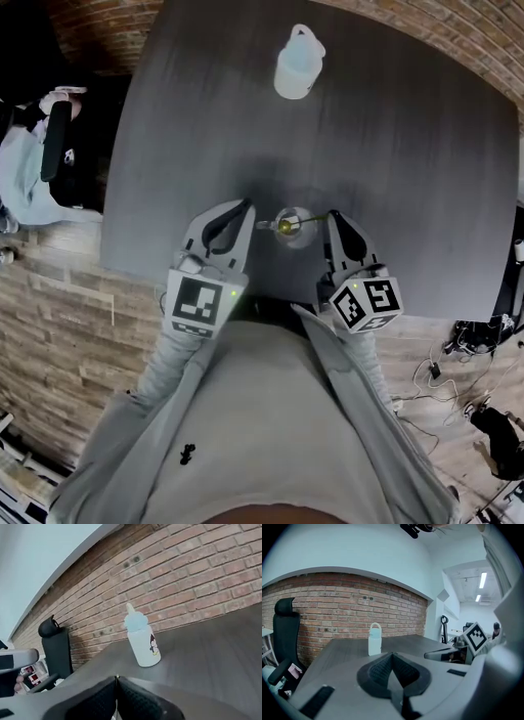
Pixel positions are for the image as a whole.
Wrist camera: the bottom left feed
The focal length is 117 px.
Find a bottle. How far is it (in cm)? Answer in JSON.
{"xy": [140, 638], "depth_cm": 36.0}
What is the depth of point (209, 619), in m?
0.512
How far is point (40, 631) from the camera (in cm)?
101.6
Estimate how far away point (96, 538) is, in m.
0.611
